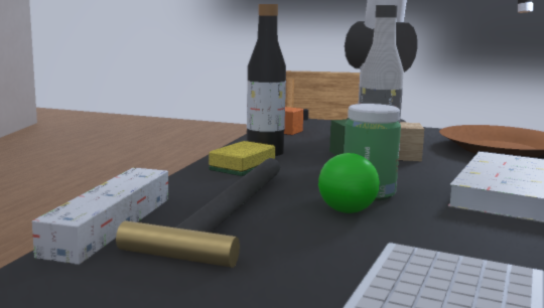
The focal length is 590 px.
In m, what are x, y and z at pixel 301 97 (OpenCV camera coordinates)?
(0.111, -0.215, 2.225)

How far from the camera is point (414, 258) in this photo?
0.505 meters

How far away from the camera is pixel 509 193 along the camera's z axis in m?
0.665

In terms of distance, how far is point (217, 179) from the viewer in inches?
30.81

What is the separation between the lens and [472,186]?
2.250 ft

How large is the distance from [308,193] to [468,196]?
18.6 centimetres

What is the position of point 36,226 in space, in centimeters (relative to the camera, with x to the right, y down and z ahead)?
(-20.7, 6.4, 51.2)

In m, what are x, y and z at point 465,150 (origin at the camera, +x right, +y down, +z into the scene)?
(0.322, -0.006, 0.992)

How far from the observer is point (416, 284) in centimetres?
45.8

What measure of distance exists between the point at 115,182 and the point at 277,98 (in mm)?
341

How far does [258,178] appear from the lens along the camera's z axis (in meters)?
0.717

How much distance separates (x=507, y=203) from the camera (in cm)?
67.0

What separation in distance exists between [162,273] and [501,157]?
1.762ft

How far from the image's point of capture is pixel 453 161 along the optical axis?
91.5cm

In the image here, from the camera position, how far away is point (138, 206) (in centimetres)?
61.6
